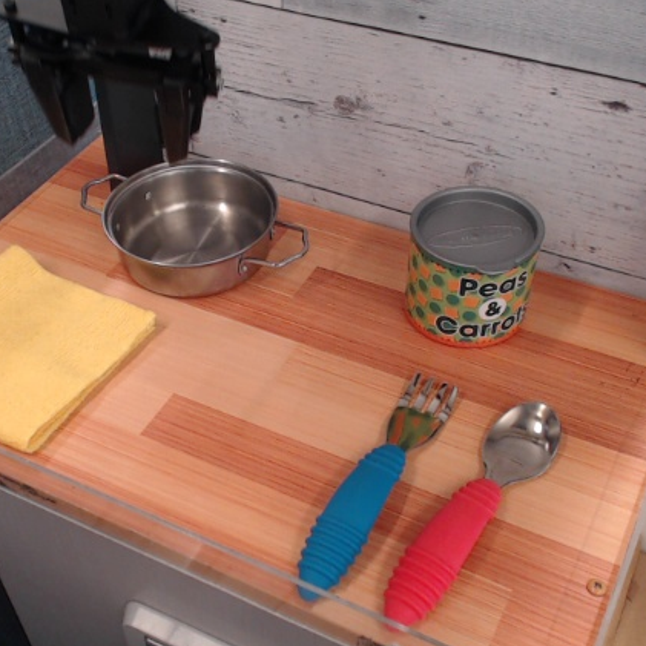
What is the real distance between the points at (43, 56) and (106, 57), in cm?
2.8
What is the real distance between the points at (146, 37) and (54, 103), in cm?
6.3
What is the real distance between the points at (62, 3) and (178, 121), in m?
0.07
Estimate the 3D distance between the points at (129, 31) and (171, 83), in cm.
2.8
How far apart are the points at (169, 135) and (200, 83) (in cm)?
3.1
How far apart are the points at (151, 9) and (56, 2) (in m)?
0.04
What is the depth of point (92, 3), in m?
0.39
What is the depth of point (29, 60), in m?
0.42
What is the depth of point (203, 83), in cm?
41.9
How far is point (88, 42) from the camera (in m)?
0.41
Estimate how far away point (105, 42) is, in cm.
40.5
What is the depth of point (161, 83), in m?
0.41
